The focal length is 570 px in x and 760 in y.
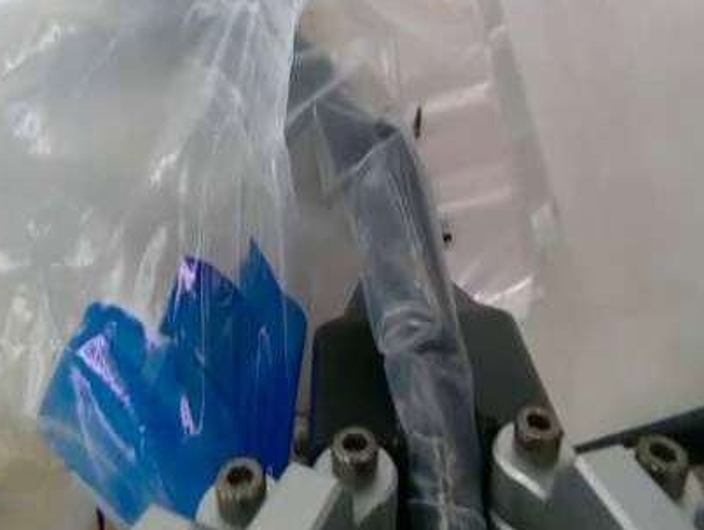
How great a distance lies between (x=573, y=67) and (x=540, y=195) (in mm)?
70

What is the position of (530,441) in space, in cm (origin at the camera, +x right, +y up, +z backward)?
(2.8, -2.1, -8.8)

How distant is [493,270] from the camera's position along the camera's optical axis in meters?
0.395

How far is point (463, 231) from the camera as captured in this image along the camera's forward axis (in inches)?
15.63

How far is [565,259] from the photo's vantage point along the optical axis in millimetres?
447

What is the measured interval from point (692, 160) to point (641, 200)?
0.037 meters

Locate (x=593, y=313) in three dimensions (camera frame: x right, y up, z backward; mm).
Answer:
(196, -30, -464)

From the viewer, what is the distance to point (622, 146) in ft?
1.334

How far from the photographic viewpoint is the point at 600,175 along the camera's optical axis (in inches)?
16.41

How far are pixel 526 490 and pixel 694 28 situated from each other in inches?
14.69

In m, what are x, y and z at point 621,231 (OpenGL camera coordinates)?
(0.204, 0.019, -0.433)

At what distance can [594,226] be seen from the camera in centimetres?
43.3

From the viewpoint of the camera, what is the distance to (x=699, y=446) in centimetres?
49.8

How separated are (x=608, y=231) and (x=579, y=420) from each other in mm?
146

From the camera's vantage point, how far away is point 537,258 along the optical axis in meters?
0.388

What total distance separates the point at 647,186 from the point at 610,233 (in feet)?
0.117

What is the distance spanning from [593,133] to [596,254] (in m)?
0.075

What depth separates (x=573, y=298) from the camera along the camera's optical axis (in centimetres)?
46.1
